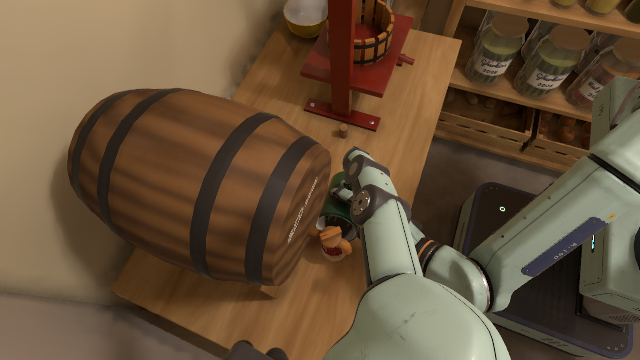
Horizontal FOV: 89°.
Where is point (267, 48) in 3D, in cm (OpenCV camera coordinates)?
(-17.3, -43.3, 107.1)

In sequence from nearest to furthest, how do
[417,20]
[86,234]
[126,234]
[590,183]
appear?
[590,183] → [126,234] → [86,234] → [417,20]

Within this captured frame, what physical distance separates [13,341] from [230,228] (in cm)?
29.7

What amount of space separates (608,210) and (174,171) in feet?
1.723

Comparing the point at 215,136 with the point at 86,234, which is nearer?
the point at 215,136

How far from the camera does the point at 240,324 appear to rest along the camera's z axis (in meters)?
0.712

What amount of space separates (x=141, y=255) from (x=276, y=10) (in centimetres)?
89.8

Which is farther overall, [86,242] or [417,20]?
[417,20]

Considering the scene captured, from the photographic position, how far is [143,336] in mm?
676

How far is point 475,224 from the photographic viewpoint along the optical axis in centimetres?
120.3

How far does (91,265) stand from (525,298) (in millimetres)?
1268

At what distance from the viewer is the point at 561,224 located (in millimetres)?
411

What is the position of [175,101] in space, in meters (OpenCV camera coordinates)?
(-0.204, -0.111, 0.459)

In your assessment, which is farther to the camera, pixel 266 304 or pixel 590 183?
pixel 266 304

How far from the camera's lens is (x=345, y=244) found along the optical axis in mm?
553

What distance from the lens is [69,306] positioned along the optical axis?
0.655 m

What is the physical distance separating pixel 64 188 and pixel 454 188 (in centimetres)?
146.0

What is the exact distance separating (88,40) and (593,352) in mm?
1548

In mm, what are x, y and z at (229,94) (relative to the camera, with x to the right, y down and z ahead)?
(-287, -271, 1031)

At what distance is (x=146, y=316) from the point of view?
89.1 centimetres

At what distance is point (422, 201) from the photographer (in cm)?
152.8

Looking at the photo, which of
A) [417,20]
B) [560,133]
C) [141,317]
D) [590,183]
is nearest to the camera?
[590,183]

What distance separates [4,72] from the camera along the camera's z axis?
469 mm
